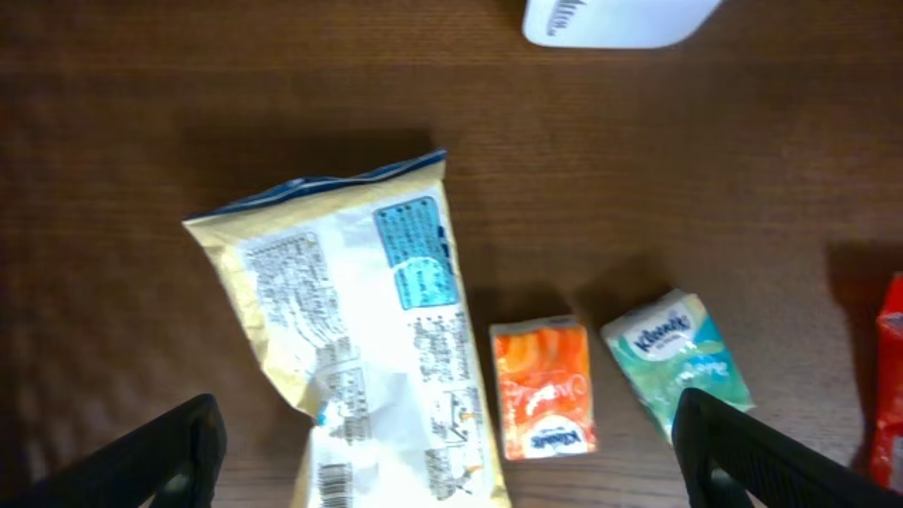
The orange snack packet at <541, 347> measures 51 millimeters across.
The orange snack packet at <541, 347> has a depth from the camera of 252 millimeters.
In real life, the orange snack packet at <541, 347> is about 77 millimeters long.
